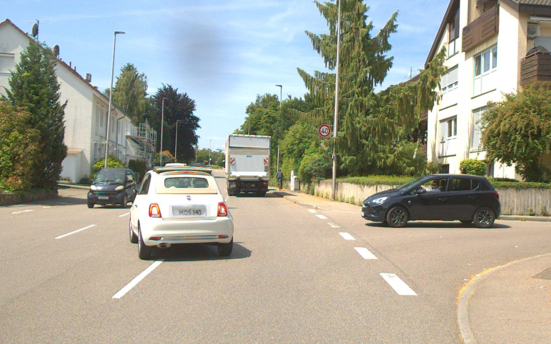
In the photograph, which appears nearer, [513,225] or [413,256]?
[413,256]

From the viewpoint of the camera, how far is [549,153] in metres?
25.0

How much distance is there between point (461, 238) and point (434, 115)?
23326mm

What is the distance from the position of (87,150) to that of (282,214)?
86.2 ft

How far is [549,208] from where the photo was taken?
19.0 metres

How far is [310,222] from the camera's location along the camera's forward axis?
17755 mm

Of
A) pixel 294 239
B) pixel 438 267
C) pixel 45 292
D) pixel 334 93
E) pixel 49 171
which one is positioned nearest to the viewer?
pixel 45 292

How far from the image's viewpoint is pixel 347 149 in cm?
2827

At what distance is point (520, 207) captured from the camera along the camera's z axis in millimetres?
18937

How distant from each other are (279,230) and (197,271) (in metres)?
6.36

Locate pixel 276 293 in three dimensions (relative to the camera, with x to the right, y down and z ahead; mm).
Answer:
(8, 1468, 7336)

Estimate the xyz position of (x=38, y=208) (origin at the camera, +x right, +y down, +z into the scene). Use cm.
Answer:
(-934, 137, 2340)

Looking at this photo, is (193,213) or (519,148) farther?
(519,148)

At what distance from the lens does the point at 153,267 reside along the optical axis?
30.4 feet

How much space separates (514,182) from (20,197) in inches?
785

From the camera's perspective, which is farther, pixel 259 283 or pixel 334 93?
pixel 334 93

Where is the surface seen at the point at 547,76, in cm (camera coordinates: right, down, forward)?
(1134, -381, 2361)

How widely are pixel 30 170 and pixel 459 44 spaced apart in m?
22.8

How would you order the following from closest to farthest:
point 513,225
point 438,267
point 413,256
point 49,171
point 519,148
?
point 438,267 → point 413,256 → point 513,225 → point 519,148 → point 49,171

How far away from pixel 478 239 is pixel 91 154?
3534 cm

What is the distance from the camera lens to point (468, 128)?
30346 millimetres

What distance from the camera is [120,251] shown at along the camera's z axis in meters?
11.1

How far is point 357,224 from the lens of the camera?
1722cm
